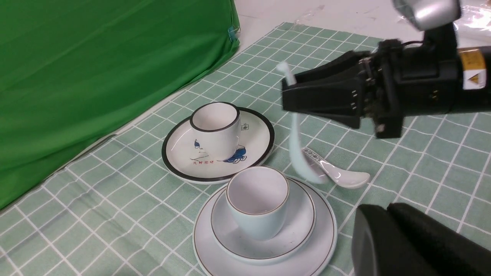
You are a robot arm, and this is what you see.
To grasp the cup at (258, 187), the gripper must open about 67 millimetres.
The depth at the cup at (258, 187) is 419 millimetres.
Measured point to point, the cup at (258, 187) and the spoon at (346, 178) are 146 millimetres apart.
The distance from the camera to the spoon at (346, 178) is 490 millimetres.
